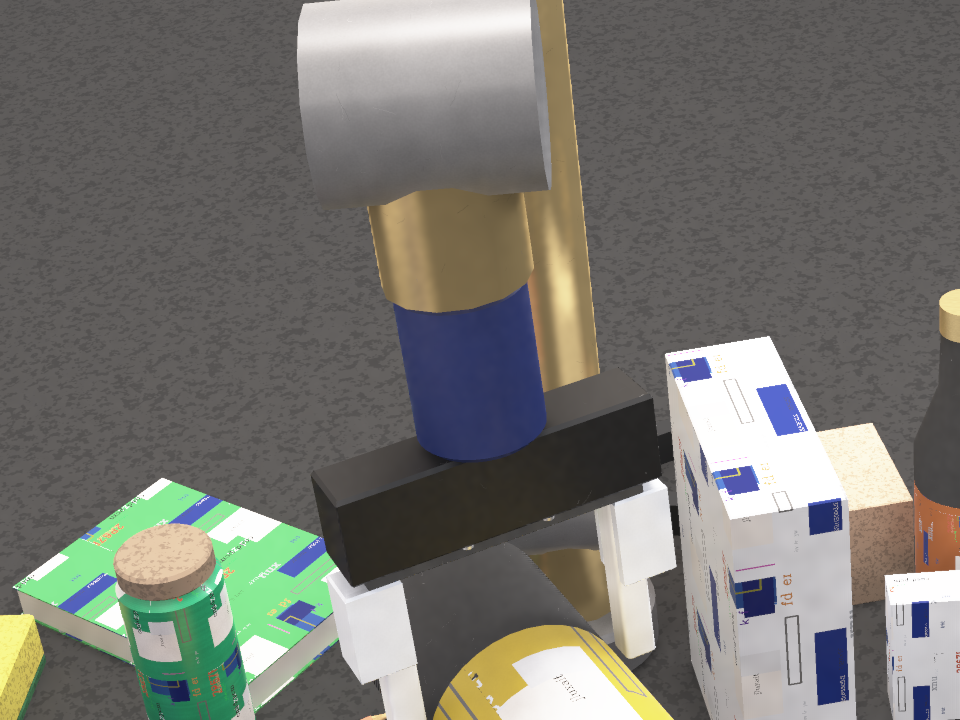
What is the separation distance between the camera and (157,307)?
1.756 m

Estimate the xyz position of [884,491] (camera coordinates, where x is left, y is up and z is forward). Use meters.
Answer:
(-0.243, -0.079, 1.300)

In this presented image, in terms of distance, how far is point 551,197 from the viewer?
1169mm

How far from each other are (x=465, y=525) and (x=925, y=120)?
1171 millimetres

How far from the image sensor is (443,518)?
2.653ft

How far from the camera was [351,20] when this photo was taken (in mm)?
729

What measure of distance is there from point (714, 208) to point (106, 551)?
2.044 feet

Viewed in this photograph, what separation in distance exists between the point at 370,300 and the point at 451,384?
3.113 feet

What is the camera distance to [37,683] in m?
1.353

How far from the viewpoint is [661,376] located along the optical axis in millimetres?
1576

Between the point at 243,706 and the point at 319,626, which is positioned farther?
the point at 319,626

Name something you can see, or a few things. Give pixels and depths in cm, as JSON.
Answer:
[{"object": "jar", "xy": [181, 626], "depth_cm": 120.0}]

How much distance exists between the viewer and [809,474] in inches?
42.19

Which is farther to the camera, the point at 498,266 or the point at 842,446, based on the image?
the point at 842,446

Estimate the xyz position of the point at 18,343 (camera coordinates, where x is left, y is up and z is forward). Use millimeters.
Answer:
(370, 13, 1732)

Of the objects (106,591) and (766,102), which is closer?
(106,591)

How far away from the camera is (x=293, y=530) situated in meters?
1.423

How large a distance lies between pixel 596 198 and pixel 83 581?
623 millimetres
